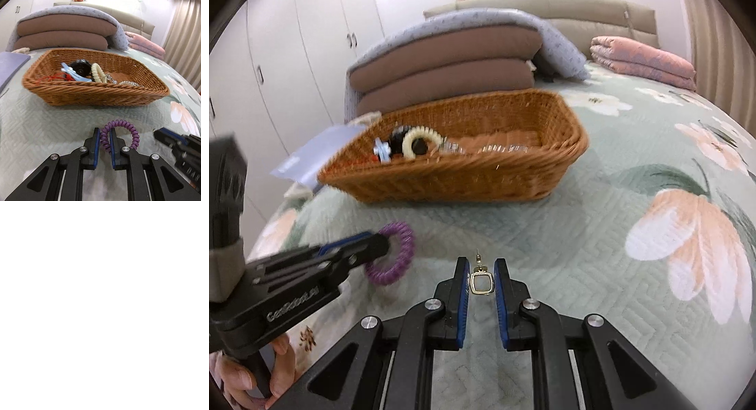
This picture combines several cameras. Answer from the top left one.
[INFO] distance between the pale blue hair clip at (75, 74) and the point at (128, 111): 128 mm
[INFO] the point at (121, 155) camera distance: 73 mm
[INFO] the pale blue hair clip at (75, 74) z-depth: 163 mm
